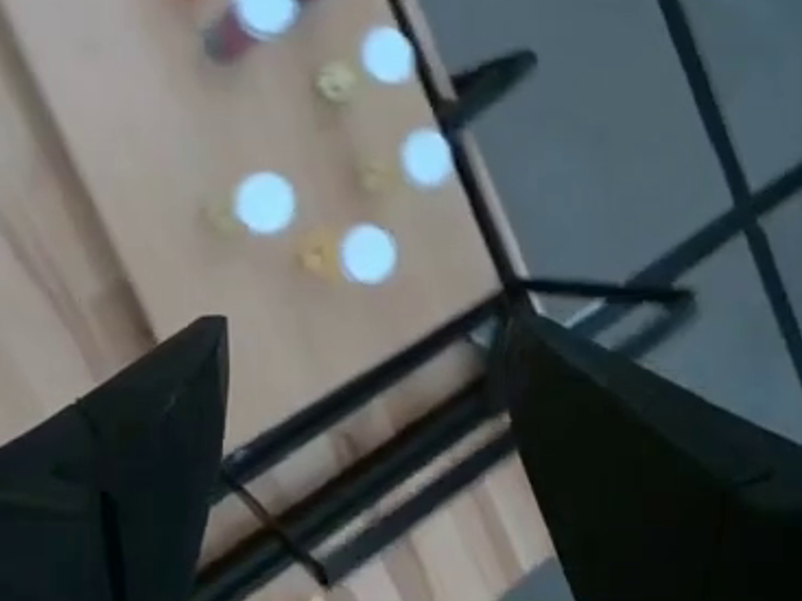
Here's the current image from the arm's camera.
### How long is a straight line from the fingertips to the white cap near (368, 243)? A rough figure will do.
Approximately 21 centimetres.

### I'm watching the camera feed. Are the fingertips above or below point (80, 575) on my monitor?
Above.

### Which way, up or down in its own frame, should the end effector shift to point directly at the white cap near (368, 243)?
Down.

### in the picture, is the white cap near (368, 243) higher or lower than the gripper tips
Higher.

